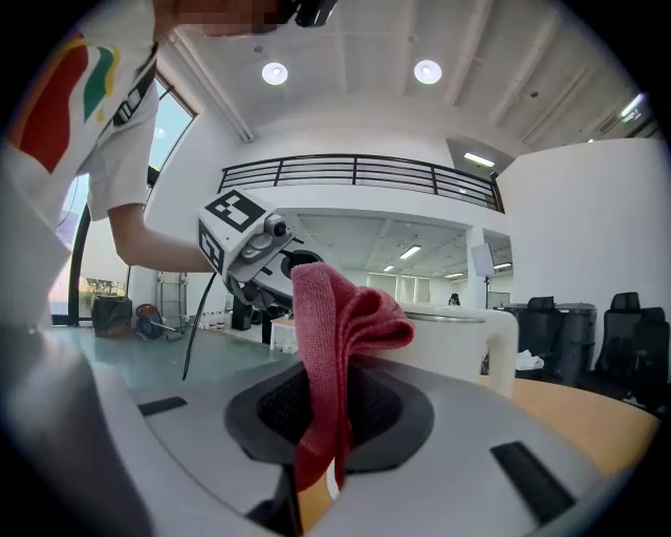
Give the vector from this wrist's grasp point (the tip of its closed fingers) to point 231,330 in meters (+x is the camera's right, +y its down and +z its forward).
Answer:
(-2.635, 1.379, 3.554)

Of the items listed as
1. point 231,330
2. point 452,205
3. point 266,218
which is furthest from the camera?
point 231,330

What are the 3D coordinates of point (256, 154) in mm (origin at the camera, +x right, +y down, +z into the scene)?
(-1856, -3008, 3135)

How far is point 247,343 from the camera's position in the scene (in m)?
2.750

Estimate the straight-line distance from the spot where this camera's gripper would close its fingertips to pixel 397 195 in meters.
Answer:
2.890

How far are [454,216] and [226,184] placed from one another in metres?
4.808

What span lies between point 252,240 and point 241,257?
22mm

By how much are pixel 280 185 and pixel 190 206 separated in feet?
6.606

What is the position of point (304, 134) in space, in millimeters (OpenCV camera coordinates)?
(-648, -3398, 3033)

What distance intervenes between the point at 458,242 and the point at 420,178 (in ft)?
6.656

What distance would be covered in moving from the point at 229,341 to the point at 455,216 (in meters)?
4.723

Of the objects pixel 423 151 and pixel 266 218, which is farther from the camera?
pixel 423 151

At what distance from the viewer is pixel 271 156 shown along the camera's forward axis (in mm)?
3058

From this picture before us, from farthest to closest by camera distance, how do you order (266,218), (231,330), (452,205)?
(231,330) > (452,205) > (266,218)

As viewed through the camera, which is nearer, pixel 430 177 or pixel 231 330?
pixel 430 177

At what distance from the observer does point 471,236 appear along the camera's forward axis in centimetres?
221.7

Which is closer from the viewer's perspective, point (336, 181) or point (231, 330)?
point (336, 181)

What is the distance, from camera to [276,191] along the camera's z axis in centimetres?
267.9

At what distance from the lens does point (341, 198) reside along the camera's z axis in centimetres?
250.1

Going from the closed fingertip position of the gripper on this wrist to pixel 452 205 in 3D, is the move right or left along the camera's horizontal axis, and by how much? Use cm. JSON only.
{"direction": "right", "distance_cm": 210.7}

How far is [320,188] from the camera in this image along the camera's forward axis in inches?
100.94

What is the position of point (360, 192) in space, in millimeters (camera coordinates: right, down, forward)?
(478, -1412, 2461)

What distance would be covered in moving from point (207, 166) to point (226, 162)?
2.192 feet

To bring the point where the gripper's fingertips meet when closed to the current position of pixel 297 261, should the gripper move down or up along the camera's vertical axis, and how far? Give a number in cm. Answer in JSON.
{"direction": "up", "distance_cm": 7.2}

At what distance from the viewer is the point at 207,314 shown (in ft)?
9.945

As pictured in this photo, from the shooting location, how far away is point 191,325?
8.435 ft

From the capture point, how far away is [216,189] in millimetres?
3075
